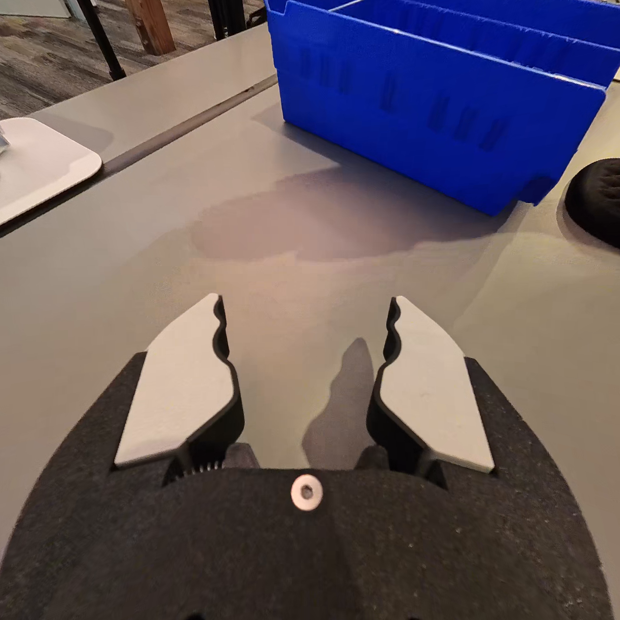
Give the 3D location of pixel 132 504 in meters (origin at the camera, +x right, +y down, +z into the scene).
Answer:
(-0.034, 0.038, 0.050)

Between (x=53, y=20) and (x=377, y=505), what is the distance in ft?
14.958

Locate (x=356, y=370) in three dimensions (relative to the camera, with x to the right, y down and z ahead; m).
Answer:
(0.030, 0.039, 0.169)

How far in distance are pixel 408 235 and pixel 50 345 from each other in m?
0.279

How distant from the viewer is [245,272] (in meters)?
0.205

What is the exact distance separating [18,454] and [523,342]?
31.4 cm

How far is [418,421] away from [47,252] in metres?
0.288

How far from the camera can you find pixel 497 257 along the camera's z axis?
0.726 ft

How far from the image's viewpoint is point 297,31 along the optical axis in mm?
232

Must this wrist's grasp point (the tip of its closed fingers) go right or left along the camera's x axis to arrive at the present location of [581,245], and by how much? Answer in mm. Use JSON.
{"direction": "right", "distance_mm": 241}

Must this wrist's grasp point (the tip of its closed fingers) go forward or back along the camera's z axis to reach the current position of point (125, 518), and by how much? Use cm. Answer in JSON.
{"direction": "back", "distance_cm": 9.9}

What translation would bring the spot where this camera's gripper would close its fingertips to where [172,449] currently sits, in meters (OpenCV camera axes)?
(-0.031, 0.040, -0.085)

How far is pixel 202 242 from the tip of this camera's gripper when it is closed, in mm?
127

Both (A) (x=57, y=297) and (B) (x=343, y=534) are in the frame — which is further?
(A) (x=57, y=297)

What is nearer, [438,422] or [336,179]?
[438,422]

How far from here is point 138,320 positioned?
18.2cm

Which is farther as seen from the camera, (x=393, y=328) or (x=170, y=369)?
(x=393, y=328)

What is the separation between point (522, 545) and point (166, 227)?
0.879ft

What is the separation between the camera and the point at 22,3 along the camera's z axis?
251.4cm

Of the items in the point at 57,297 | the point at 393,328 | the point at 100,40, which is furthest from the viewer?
the point at 100,40

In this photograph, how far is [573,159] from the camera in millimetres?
300

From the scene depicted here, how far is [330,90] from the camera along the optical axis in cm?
25.2

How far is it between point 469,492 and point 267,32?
69.5 cm

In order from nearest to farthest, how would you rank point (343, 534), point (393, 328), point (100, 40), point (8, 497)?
point (343, 534) → point (393, 328) → point (8, 497) → point (100, 40)

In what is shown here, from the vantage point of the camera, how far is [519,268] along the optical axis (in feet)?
0.707

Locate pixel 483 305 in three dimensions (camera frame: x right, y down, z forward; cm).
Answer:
(13.1, -0.3, 19.7)

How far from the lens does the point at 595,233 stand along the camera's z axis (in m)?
0.235
